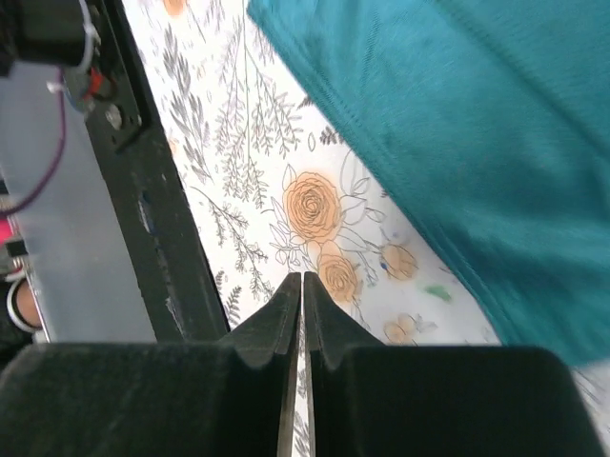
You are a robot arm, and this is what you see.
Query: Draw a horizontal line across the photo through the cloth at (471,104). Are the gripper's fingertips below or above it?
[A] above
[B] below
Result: B
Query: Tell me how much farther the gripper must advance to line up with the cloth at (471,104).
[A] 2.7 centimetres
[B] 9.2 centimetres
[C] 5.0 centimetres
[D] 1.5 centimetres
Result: C
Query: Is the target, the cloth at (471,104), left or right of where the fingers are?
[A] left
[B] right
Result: B
